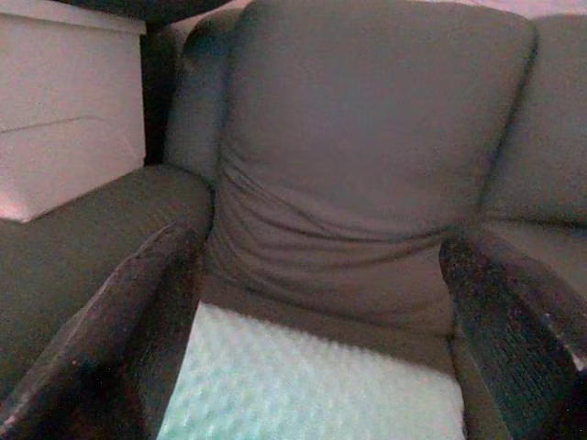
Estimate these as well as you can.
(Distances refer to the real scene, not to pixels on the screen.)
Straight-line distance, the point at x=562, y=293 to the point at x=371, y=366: 426 mm.
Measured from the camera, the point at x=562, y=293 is 67 mm away.
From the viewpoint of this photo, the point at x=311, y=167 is 660 mm away.
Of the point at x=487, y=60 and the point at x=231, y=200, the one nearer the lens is the point at x=487, y=60.
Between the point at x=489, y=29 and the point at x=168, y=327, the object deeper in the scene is the point at x=489, y=29.
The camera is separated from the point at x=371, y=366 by 455 mm.
